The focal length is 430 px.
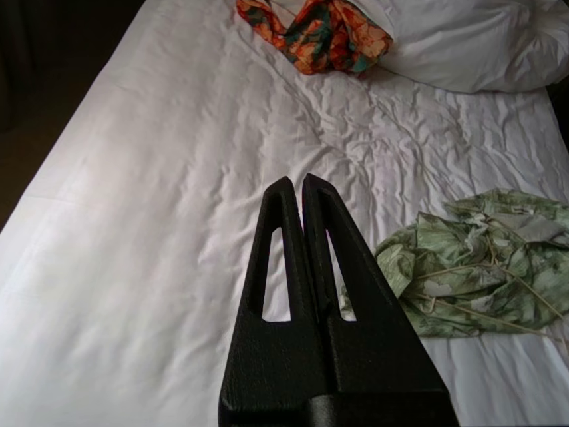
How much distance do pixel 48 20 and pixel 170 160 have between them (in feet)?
3.420

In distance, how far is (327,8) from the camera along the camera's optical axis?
1.013 m

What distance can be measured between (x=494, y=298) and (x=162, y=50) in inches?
32.53

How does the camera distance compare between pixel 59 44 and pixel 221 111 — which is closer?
pixel 221 111

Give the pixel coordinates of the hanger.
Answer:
(528, 286)

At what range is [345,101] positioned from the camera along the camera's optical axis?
1035 millimetres

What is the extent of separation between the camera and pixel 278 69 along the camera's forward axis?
1019 millimetres

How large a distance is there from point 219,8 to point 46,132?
0.752 meters

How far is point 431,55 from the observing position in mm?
1105

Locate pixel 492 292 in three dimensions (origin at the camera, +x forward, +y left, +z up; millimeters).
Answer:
(766, -362, -138)

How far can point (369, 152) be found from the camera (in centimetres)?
95.9

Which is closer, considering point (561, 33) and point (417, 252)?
point (417, 252)

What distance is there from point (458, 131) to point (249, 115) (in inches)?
21.27

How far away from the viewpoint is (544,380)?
0.752 m

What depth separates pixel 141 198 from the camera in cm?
70.9

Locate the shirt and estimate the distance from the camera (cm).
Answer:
[500,264], 82.9 cm

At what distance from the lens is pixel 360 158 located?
3.095ft

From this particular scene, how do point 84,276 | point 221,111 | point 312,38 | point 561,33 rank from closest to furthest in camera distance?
point 84,276 < point 221,111 < point 312,38 < point 561,33

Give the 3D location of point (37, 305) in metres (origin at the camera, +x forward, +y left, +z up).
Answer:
(0.566, 0.338, -0.126)
